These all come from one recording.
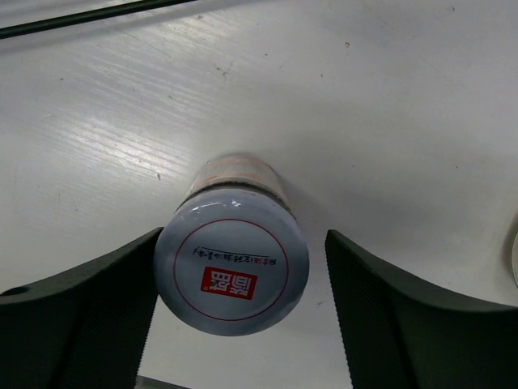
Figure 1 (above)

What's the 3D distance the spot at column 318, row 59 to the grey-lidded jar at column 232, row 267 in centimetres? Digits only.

13.5

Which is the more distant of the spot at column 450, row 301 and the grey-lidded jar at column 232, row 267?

grey-lidded jar at column 232, row 267

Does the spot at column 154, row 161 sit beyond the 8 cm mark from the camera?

Yes.

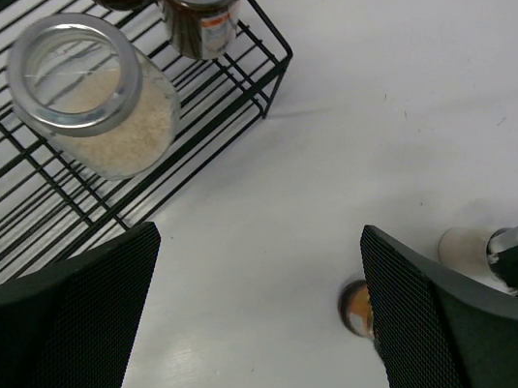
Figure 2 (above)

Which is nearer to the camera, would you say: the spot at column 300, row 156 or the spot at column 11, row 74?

spot at column 11, row 74

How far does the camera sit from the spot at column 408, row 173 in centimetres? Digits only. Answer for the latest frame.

49.0

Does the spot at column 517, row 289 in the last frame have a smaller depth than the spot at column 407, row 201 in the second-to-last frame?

No.

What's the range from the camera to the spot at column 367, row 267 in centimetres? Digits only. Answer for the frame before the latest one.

9.6

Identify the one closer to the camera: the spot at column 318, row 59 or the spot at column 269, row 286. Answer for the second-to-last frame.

spot at column 269, row 286

